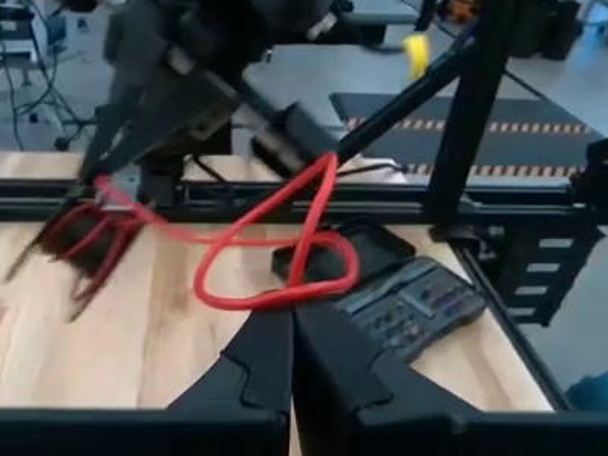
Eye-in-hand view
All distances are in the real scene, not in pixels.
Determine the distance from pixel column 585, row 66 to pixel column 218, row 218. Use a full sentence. Taking depth into account, pixel column 585, row 66 and pixel column 218, row 218 are 4298mm apart.
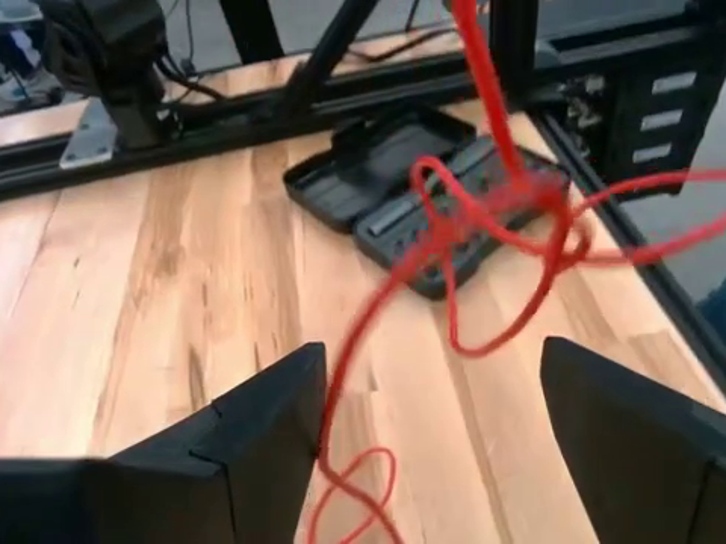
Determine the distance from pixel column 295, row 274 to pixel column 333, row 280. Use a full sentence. Taking depth into account, pixel column 295, row 274 and pixel column 333, row 280 are 31mm apart.
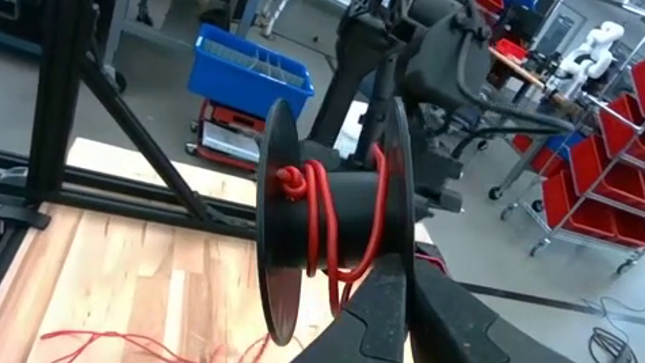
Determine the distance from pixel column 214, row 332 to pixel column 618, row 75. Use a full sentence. Taking depth into account, pixel column 214, row 332 and pixel column 618, row 75 are 3518mm apart.
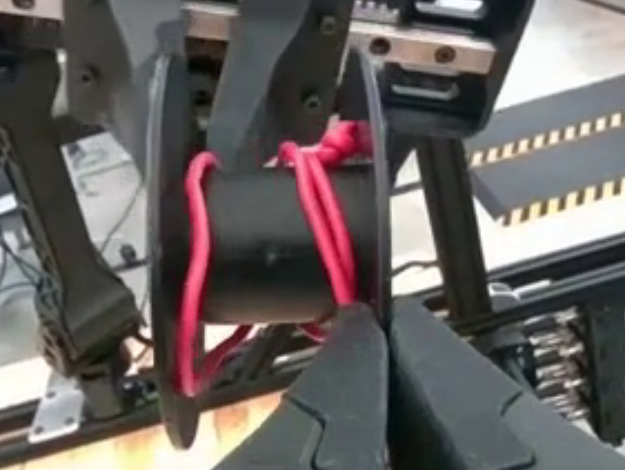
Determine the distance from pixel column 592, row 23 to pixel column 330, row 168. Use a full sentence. Taking depth into account, pixel column 592, row 23 and pixel column 330, row 168 are 4420mm apart.
